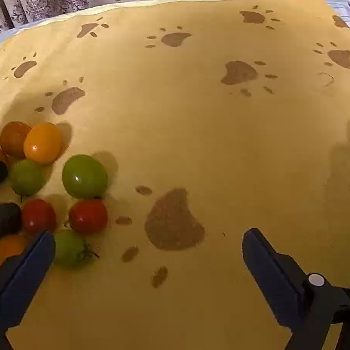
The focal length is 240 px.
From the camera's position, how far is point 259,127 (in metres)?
0.181

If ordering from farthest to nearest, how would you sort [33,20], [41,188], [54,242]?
[33,20] > [41,188] > [54,242]

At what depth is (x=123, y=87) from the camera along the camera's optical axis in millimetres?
231

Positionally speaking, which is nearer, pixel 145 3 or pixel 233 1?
pixel 233 1

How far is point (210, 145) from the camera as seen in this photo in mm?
179

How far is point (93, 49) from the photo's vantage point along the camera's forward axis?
0.927 feet

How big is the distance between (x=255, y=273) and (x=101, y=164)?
0.141 m

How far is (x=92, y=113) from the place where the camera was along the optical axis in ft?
0.708

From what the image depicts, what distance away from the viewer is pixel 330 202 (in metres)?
0.142

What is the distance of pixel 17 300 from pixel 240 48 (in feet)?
0.980

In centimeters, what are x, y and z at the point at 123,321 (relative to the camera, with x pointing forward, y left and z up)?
(12.1, 2.8, -9.0)

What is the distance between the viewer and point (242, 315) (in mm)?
115

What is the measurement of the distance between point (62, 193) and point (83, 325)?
0.103 meters

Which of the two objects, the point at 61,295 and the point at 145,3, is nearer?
the point at 61,295

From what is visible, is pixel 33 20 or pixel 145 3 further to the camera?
pixel 33 20

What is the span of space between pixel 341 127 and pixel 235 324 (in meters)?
0.179

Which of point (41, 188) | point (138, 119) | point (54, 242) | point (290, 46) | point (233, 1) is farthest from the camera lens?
point (233, 1)

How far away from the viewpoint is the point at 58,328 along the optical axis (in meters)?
0.118

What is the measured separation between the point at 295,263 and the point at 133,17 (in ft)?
1.261

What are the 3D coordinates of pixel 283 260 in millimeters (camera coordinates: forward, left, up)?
(81, -43, -33)

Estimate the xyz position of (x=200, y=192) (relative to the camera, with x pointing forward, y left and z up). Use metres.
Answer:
(0.161, -0.018, -0.012)

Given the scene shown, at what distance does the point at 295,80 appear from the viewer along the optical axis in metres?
0.205

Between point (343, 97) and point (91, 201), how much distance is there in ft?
0.831
